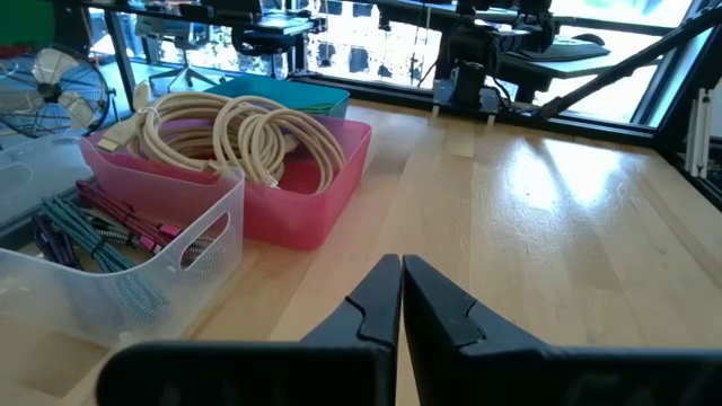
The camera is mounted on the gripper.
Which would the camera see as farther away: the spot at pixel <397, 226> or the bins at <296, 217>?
The spot at pixel <397, 226>.
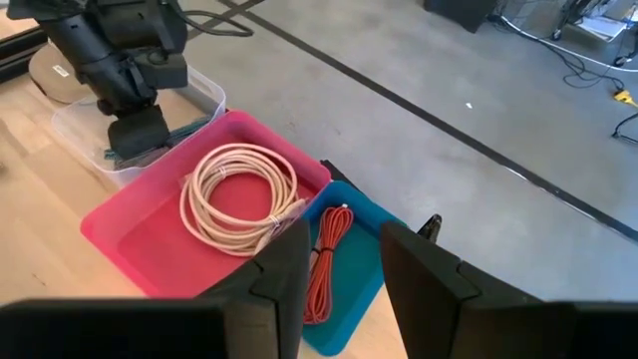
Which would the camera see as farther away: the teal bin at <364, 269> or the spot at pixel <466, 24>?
The spot at pixel <466, 24>.
